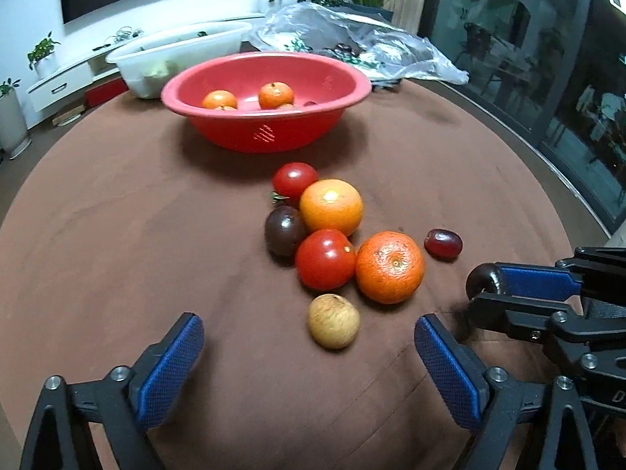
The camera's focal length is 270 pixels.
Which of the red grape @ x=443, y=244 or the small tan fruit @ x=334, y=321 does not have the other one to its left, from the camera's view?
the small tan fruit

If I tell a helper to swap the dark plum with the red grape @ x=443, y=244, in which direction would they carry the red grape @ x=443, y=244 across the image, right or left?
left

